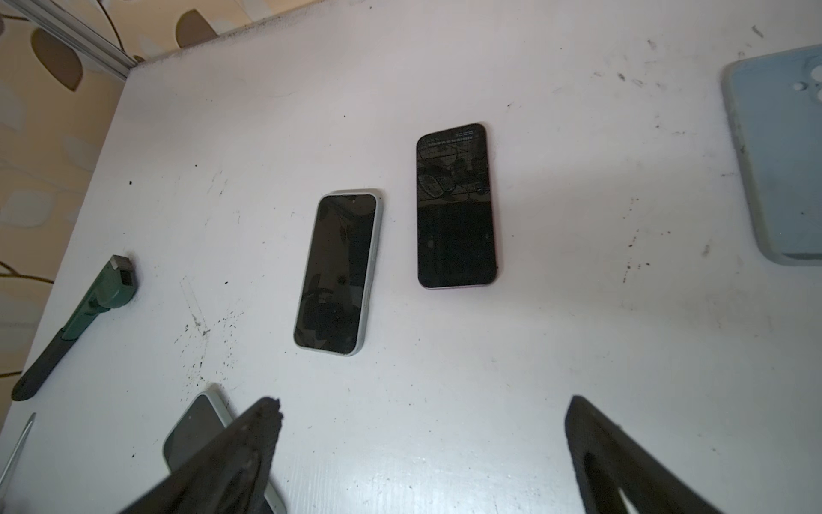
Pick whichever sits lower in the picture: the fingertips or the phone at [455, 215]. the fingertips
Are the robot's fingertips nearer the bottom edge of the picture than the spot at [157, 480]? no
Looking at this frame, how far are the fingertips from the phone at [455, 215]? 19.0 centimeters
